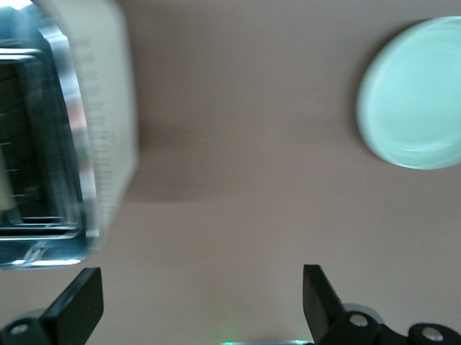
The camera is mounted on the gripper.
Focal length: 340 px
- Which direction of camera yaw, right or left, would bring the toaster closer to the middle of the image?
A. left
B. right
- A
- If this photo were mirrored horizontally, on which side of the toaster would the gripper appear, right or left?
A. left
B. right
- A
